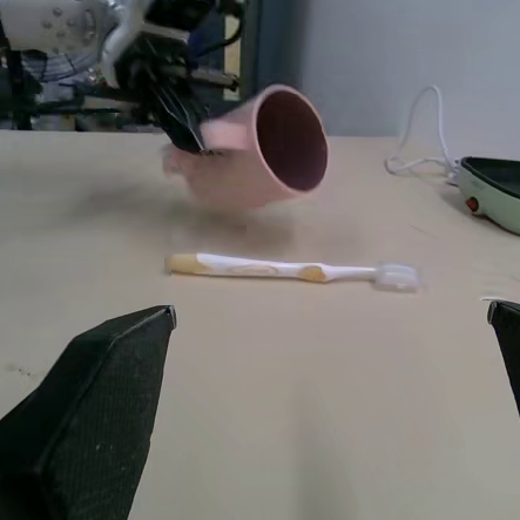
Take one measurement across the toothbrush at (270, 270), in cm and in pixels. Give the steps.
True size ~ 18.8 cm
Opposite edges: (165, 264), (418, 279)
Size in pixels = sqrt((418 - 165)**2 + (279 - 264)**2) = 253 px
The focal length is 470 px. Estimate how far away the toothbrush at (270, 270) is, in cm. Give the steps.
Distance from the camera = focal length * true size / size in pixels = 470 * 18.8 / 253 = 34.9 cm
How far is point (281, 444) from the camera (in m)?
0.204
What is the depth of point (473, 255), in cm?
43.4
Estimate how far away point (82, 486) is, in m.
0.061
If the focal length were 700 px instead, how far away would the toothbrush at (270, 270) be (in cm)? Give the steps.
Distance from the camera = focal length * true size / size in pixels = 700 * 18.8 / 253 = 52.0 cm
